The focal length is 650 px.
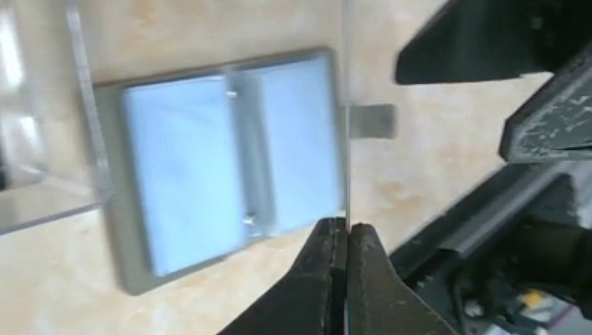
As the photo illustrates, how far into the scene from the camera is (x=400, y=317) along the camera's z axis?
88mm

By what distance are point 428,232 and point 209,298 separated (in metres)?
0.196

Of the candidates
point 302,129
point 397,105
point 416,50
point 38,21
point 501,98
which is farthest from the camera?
point 501,98

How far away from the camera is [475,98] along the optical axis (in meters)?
0.511

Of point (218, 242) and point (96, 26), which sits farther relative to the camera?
point (218, 242)

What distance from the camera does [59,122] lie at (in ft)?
0.997

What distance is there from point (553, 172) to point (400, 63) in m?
0.400

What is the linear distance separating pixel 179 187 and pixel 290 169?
0.237ft

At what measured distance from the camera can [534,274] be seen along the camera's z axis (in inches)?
20.85

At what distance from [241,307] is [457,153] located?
0.718ft

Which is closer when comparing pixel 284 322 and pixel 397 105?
pixel 284 322

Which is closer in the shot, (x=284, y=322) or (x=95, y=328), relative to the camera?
(x=284, y=322)

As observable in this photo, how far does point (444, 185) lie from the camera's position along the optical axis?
1.620 feet

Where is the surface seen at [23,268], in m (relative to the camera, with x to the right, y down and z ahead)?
(-0.121, 0.045, 0.300)

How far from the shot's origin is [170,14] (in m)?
0.333

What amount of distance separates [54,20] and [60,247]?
104 mm

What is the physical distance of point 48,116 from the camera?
301mm

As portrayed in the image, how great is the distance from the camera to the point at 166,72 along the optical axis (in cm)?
33.4

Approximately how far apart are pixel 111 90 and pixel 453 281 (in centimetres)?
30.7

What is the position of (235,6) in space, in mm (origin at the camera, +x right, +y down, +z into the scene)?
(-33, -88, 358)

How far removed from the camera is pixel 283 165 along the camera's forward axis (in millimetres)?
376

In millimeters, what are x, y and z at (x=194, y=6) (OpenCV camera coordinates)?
(-52, -84, 341)

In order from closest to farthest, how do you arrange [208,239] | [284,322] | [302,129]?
1. [284,322]
2. [208,239]
3. [302,129]
